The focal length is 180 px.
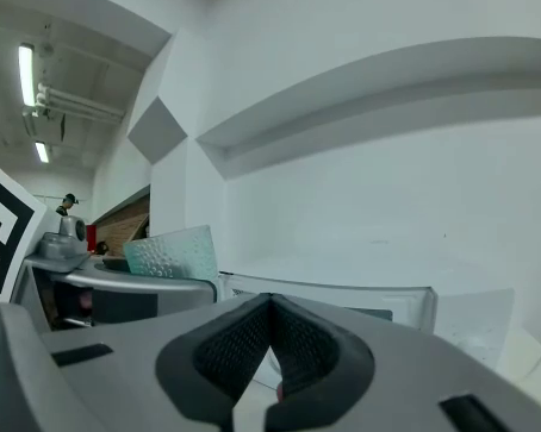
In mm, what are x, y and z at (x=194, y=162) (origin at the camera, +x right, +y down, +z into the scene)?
(-294, -204, 650)

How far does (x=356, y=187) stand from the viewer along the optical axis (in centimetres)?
46.2

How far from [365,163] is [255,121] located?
1.265 ft

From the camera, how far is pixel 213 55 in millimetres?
631

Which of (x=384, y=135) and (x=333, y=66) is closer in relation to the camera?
(x=333, y=66)

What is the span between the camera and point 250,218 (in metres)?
0.67

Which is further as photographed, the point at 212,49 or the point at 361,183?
the point at 212,49

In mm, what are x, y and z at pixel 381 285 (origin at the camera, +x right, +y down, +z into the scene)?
(134, 86, 192)

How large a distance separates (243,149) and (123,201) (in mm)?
1409

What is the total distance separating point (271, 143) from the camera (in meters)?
0.63

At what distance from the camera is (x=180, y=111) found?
0.60 m

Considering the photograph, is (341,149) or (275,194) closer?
(341,149)

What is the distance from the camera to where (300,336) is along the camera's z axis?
0.08 meters

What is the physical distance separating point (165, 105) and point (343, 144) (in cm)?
64.9

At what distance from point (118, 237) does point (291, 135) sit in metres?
2.41

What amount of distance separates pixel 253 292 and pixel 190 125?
2.165 feet

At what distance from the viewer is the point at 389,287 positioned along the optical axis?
18.6 centimetres

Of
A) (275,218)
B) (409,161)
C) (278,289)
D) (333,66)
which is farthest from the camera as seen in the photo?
(275,218)

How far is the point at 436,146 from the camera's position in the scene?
337mm

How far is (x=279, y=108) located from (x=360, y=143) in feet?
0.89

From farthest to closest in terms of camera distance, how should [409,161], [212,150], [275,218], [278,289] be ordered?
[212,150], [275,218], [409,161], [278,289]

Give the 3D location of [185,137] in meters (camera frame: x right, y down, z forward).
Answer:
(-0.341, -0.309, 0.641)

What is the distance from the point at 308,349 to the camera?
0.243 ft
